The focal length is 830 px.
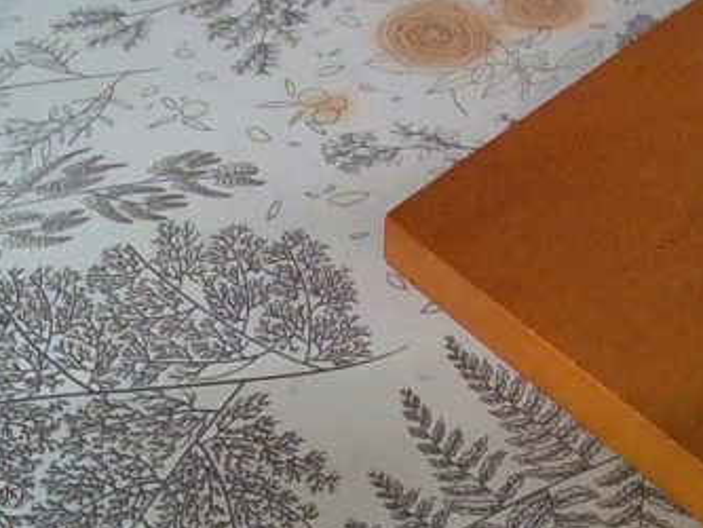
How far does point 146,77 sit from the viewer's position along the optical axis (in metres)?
0.270

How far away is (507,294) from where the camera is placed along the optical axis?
186mm

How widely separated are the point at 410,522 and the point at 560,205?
0.084 metres

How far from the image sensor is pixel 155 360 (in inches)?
7.89

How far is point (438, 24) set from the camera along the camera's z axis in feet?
0.926

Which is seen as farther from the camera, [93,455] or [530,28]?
[530,28]

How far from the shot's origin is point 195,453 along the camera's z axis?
0.184 metres

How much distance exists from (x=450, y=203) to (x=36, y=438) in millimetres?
110

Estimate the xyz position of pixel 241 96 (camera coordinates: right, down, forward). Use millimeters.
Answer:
(-35, -53, 262)

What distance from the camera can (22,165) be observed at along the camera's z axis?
0.804 feet

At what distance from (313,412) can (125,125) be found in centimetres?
11.7

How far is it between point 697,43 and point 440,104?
0.080m

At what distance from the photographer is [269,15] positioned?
0.289 meters

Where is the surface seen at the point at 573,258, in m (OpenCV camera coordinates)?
(0.052, -0.001, 0.191)

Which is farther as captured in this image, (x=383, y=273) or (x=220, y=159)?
(x=220, y=159)

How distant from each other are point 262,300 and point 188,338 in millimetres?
20

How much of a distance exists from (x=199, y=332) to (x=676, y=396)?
111mm

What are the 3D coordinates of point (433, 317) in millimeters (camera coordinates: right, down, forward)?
(20, 13, 204)

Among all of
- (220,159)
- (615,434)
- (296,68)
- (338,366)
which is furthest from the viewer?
(296,68)

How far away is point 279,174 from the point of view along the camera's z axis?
239 millimetres

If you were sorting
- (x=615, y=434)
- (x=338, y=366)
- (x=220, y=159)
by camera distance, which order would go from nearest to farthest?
(x=615, y=434)
(x=338, y=366)
(x=220, y=159)

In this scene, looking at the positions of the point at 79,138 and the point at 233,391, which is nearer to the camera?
the point at 233,391

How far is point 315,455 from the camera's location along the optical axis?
183mm
